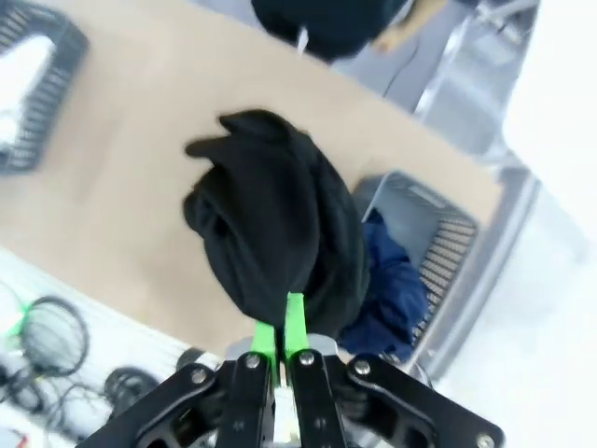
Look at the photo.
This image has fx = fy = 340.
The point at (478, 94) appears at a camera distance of 146 centimetres.
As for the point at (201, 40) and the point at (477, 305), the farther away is the point at (477, 305).
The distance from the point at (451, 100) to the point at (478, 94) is 15 centimetres.
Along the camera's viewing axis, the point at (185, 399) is 9 centimetres out.
